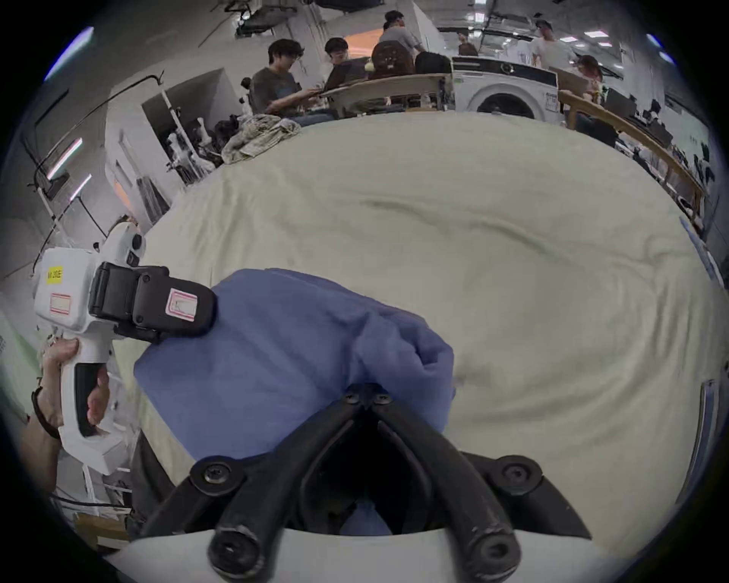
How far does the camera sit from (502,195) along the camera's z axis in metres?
0.189

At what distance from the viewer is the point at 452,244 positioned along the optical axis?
0.161 metres

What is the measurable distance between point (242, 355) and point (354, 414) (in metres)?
0.093

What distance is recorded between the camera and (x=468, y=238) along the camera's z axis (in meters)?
0.162

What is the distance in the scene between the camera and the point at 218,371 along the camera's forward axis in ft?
0.414

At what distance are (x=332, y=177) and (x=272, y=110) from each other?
1.408 metres

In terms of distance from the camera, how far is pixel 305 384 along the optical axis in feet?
0.375

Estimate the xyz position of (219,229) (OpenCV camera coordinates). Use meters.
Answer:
(-0.241, -0.104, 0.296)

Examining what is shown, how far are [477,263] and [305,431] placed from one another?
5.93 inches

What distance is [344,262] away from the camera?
176 mm

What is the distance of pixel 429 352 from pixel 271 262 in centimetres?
17.0

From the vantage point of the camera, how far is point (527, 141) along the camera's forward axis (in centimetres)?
29.3

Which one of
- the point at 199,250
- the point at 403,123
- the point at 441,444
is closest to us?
the point at 441,444

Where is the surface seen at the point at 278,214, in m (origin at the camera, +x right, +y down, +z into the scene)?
(-0.114, -0.102, 0.260)

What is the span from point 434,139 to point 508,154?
0.147 meters

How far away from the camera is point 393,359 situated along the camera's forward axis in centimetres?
10.1

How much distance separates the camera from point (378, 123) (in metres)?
0.522

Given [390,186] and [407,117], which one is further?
[407,117]

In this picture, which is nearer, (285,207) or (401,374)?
(401,374)

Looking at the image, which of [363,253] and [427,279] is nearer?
[427,279]

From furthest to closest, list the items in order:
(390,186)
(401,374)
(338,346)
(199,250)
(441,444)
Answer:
(199,250) → (390,186) → (338,346) → (401,374) → (441,444)

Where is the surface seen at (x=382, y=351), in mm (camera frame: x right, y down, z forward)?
(9, 30, 105)

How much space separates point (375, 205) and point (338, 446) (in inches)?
8.32
